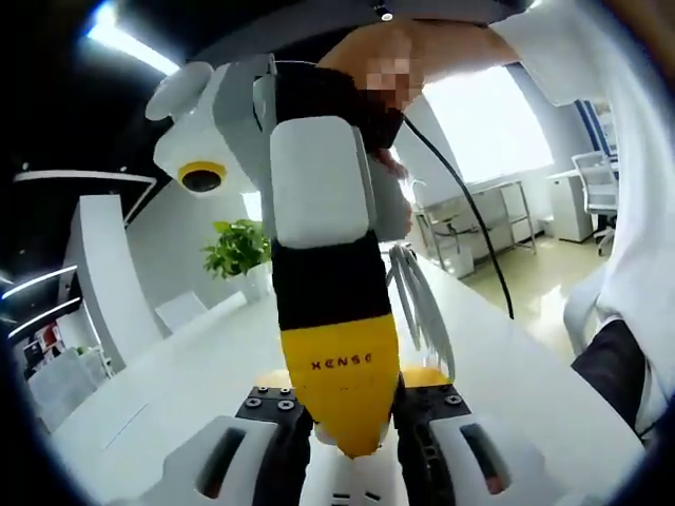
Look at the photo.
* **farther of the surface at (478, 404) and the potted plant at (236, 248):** The potted plant at (236, 248).
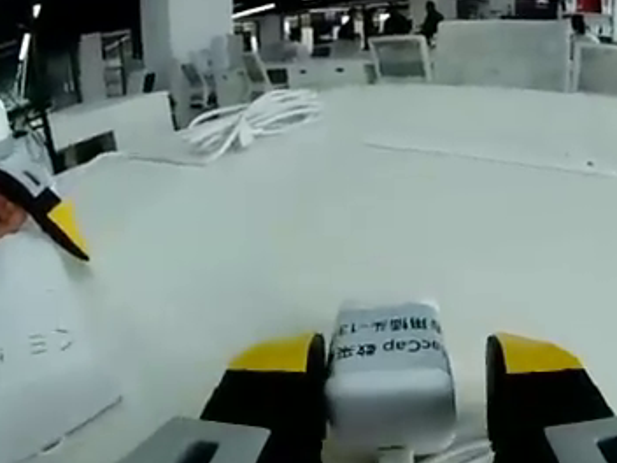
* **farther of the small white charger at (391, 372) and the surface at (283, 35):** The surface at (283, 35).
